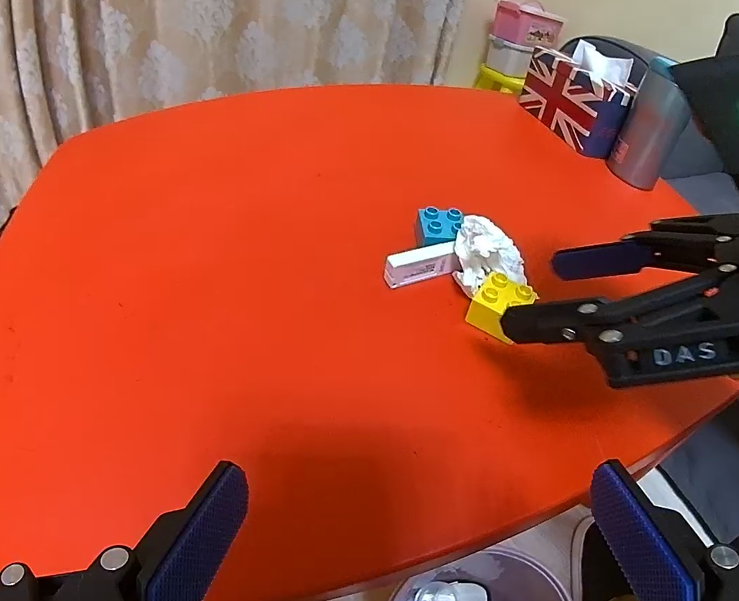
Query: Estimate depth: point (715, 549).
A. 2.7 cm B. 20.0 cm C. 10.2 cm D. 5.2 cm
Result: D
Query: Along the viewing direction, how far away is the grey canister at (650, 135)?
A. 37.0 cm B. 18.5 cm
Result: A
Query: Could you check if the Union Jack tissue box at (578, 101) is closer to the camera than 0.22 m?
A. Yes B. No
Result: B
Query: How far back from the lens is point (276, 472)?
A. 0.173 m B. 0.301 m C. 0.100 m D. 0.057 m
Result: A
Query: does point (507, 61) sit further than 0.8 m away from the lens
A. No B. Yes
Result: B
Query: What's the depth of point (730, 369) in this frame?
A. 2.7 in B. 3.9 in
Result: B
